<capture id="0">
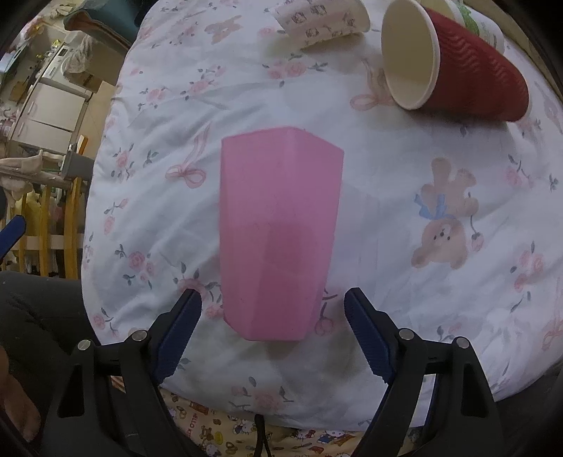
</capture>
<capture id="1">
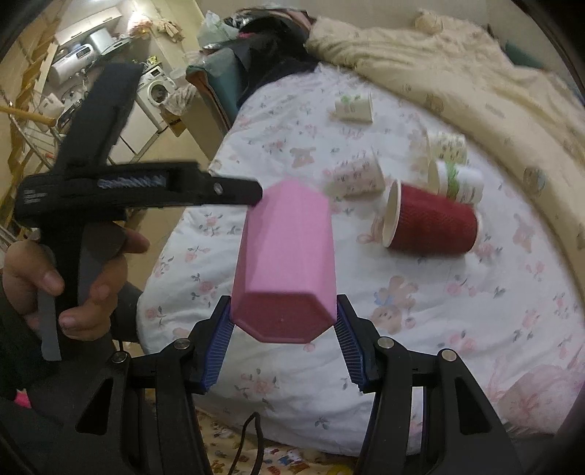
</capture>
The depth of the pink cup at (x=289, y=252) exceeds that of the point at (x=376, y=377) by 4.6 cm.
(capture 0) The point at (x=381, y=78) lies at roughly 12.4 cm from the camera.
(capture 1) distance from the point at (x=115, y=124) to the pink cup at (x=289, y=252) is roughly 12.1 cm
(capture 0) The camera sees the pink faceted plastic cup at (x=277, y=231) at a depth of 8.7 cm.
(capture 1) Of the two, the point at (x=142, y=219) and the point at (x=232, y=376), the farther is the point at (x=142, y=219).
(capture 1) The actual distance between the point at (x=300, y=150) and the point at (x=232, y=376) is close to 40.4 cm.
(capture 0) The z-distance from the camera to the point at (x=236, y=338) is 13.8 cm.
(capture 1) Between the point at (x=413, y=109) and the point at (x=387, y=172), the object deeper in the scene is the point at (x=413, y=109).
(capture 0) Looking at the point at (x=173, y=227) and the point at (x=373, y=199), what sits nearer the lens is the point at (x=373, y=199).
